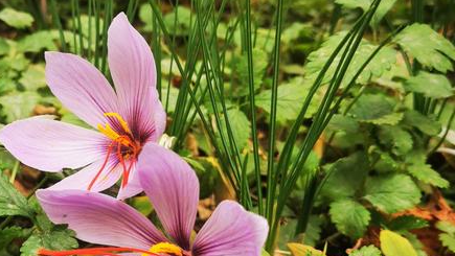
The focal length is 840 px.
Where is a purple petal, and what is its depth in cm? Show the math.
Position in the image: (99, 218)
Endpoints: (37, 196), (164, 240)
Apparent size = sqrt((164 - 37)^2 + (240 - 196)^2) = 134 px
Real size: about 2.8 cm
Distance from the camera = focal length * real size / apparent size = 840 * 2.8 / 134 = 17.6 cm
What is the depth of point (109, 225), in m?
0.176
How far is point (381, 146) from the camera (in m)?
0.246
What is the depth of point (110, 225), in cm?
17.6
